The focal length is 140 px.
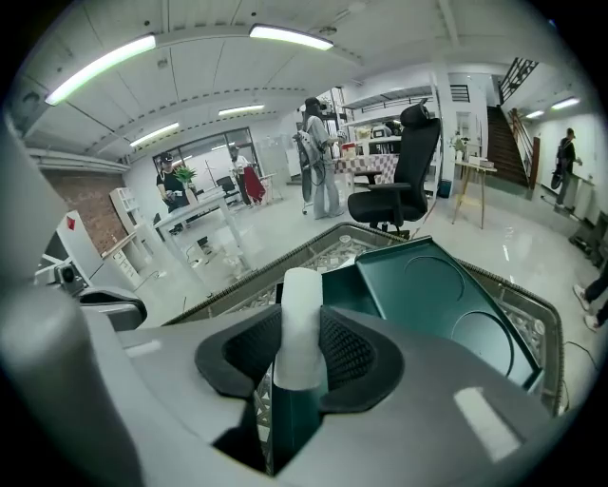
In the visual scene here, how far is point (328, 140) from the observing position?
56.04 inches

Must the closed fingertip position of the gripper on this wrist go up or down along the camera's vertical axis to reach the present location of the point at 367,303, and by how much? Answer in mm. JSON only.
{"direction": "down", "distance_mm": 56}

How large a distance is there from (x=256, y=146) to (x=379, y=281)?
5584mm

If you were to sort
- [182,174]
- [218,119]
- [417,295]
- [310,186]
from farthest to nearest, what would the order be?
[218,119]
[310,186]
[182,174]
[417,295]

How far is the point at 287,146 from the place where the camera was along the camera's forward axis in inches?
180.67

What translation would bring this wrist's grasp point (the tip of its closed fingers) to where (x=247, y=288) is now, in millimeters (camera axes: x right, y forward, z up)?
(-121, 196, -62)

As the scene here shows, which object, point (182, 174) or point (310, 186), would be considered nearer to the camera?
point (182, 174)

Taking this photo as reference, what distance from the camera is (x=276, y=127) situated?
4414 millimetres

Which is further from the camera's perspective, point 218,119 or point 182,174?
point 218,119

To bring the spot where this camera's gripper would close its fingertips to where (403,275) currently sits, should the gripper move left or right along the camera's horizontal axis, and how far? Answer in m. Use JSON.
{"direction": "right", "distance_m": 0.135}

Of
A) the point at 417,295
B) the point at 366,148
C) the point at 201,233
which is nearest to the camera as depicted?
the point at 417,295

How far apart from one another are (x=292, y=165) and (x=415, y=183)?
495.6cm

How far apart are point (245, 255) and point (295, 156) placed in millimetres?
4819

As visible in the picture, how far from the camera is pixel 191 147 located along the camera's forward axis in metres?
3.441

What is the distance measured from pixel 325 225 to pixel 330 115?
264.43 inches

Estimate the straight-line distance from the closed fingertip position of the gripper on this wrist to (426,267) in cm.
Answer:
17.8

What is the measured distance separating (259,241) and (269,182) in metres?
2.742

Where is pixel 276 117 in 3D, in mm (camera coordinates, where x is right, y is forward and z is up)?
(-984, 4252, 4365)

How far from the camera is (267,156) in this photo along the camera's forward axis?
4.367 meters

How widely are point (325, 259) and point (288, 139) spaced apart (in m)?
5.511

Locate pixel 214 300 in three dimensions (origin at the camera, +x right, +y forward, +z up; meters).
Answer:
(-0.202, 0.277, -0.140)

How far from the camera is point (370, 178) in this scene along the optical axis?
45.42 inches

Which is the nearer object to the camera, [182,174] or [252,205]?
[182,174]

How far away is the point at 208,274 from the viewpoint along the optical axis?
1.479 metres

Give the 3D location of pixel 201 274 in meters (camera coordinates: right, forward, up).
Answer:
(-1.244, 1.504, -0.444)

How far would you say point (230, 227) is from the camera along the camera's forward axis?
3.635 ft

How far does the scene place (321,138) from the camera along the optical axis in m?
1.414
